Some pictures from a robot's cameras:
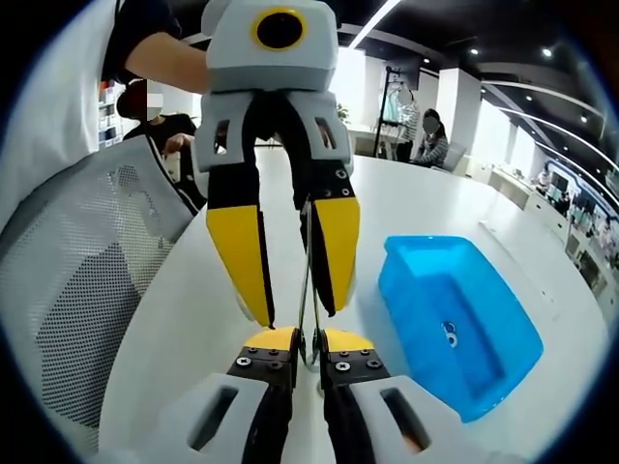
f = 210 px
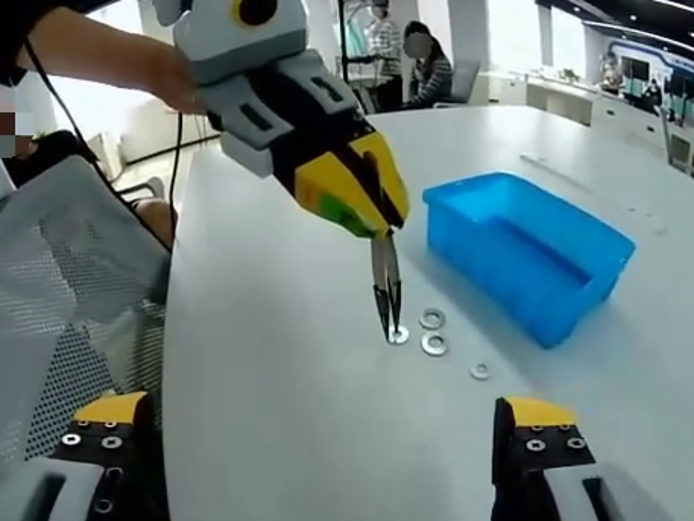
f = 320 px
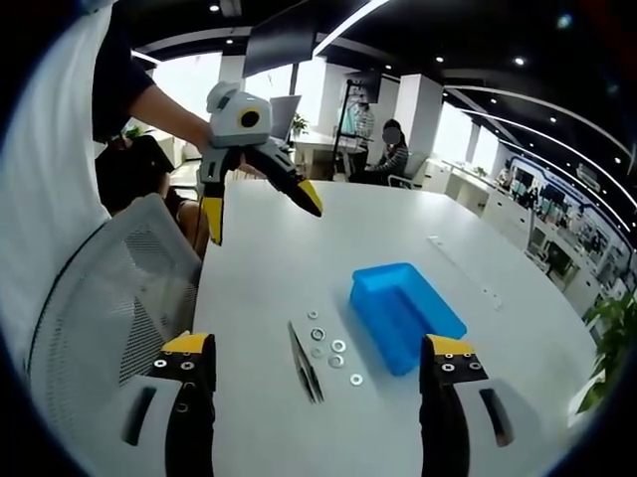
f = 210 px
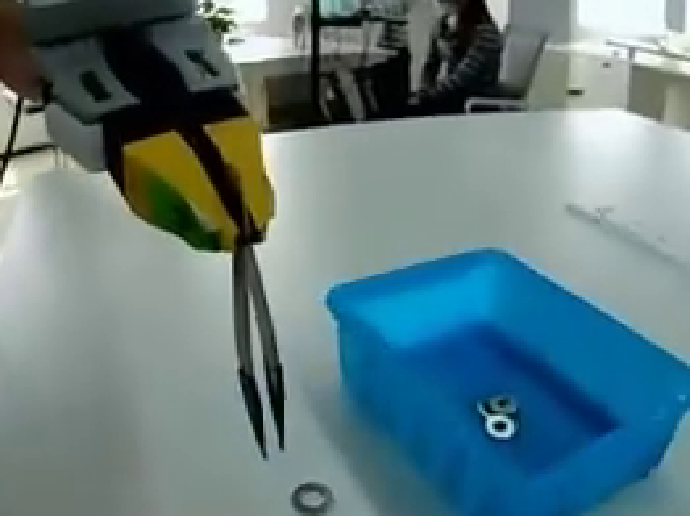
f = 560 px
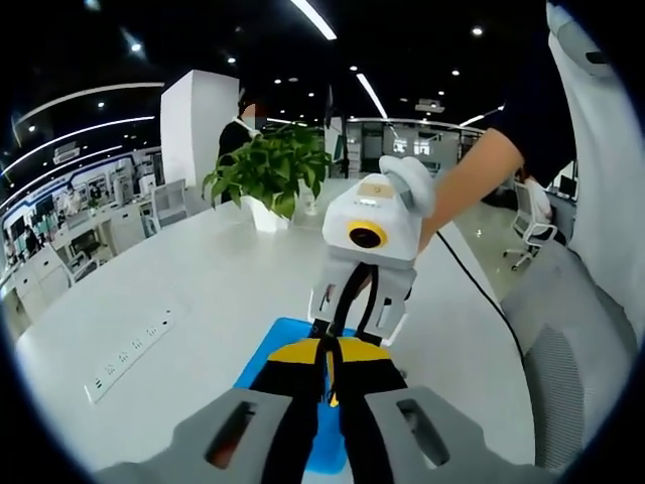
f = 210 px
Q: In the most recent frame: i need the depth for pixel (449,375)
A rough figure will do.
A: It's roughly 0.2 m from the lens.
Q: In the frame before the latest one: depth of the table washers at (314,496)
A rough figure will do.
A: About 0.2 m from the camera.
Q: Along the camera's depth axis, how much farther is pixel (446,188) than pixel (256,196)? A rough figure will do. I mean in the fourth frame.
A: 0.4 m.
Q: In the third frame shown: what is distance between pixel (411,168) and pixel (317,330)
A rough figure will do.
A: Roughly 2.3 m.
